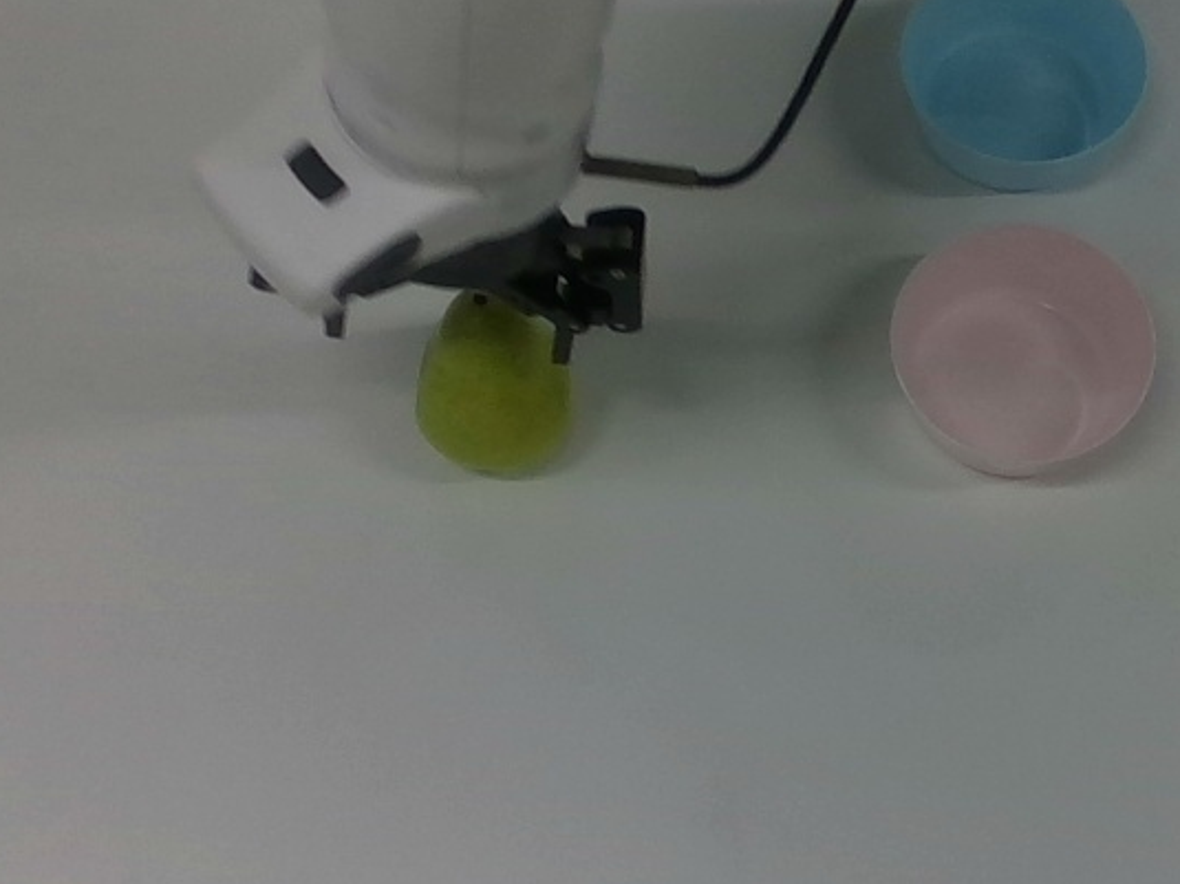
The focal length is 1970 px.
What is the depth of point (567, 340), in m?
0.804
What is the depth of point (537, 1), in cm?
53.8
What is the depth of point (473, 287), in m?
0.705
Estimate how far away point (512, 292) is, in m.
0.752
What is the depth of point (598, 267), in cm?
75.4
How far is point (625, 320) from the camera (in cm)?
78.1
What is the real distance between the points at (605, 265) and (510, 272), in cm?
4.5
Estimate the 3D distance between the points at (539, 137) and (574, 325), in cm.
18.5
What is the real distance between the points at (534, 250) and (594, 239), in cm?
4.0
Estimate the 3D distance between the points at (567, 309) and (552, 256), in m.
0.044
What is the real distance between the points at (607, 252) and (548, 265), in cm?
2.3
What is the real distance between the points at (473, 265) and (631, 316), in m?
0.101
